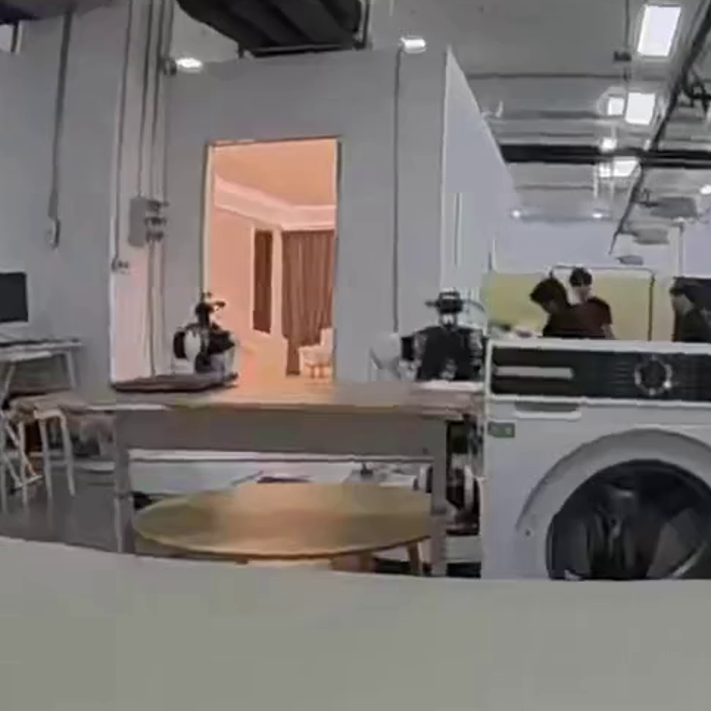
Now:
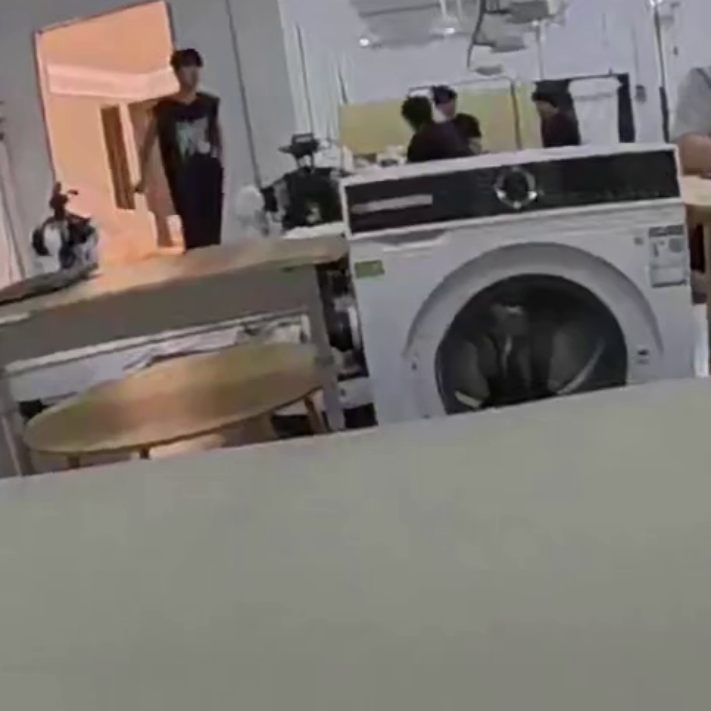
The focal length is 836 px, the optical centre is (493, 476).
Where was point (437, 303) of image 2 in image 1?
[559, 475]
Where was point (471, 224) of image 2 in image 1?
[604, 403]
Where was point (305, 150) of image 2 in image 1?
[449, 308]
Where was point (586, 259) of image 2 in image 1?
[708, 454]
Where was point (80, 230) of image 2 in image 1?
[220, 341]
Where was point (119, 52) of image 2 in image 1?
[285, 180]
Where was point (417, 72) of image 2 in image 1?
[562, 251]
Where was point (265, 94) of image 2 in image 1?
[416, 247]
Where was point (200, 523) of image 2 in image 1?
[310, 633]
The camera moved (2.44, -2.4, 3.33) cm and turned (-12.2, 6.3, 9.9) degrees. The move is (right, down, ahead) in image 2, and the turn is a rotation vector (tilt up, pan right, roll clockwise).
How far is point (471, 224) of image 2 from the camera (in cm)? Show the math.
Match in image 1: (604, 403)
Lens distortion: too large to triangulate
Depth ≈ 135.5 cm
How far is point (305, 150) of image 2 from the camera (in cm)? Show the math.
Match in image 1: (449, 308)
Lens distortion: too large to triangulate
Depth ≈ 264.8 cm
